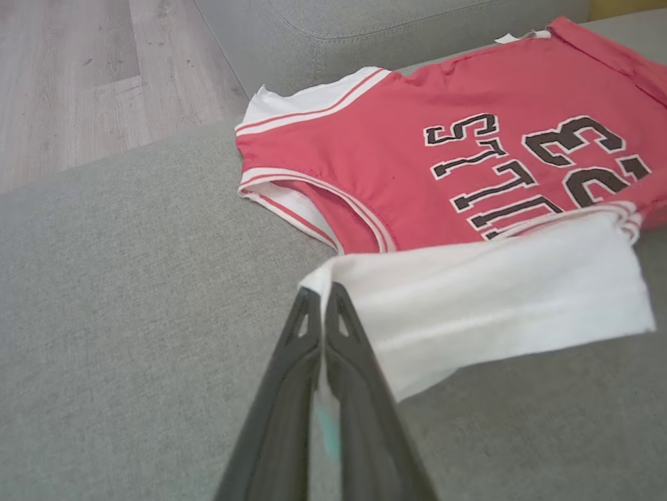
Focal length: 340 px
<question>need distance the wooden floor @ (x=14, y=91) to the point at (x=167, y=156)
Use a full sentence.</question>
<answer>A string stretched from the wooden floor @ (x=14, y=91) to the point at (x=167, y=156) would measure 105.8 centimetres.</answer>
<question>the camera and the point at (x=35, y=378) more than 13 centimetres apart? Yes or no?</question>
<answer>Yes.</answer>
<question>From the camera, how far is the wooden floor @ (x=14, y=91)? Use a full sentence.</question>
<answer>The camera is separated from the wooden floor @ (x=14, y=91) by 91.6 centimetres.</answer>
